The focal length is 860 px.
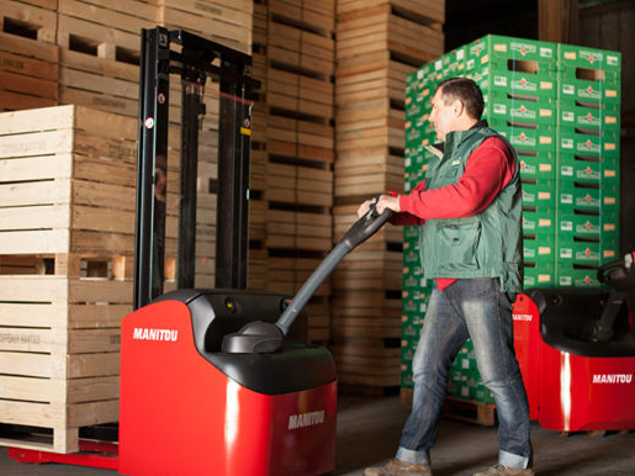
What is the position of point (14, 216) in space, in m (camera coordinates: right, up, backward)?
(-1.71, 0.12, -4.85)

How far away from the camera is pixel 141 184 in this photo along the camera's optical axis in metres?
4.47

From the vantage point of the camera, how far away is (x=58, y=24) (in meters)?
6.18

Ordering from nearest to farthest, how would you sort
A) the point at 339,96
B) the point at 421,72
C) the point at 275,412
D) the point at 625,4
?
the point at 275,412 → the point at 421,72 → the point at 339,96 → the point at 625,4

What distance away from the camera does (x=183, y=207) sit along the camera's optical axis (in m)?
4.66

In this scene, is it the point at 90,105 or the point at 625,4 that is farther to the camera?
the point at 625,4

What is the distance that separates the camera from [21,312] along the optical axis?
4.77 metres

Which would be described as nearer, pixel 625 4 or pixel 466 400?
pixel 466 400

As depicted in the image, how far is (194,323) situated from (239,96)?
1657mm

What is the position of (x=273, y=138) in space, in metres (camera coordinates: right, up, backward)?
(-0.44, 0.99, -8.67)

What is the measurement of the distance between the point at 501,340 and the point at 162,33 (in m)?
2.33

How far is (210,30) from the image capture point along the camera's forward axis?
701 centimetres

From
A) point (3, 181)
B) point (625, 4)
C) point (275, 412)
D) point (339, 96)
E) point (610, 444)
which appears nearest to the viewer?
point (275, 412)

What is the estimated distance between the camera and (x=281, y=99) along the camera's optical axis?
8.73m

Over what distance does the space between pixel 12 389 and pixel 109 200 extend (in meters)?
1.18

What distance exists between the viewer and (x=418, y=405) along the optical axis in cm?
441

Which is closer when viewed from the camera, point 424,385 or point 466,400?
point 424,385

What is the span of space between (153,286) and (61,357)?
673 mm

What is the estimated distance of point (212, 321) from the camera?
4009 millimetres

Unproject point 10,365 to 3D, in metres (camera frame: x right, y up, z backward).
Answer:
(-1.72, -0.72, -4.80)

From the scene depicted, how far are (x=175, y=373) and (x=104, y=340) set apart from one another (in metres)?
0.87

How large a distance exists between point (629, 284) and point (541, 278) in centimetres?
95

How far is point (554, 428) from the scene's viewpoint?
607 centimetres
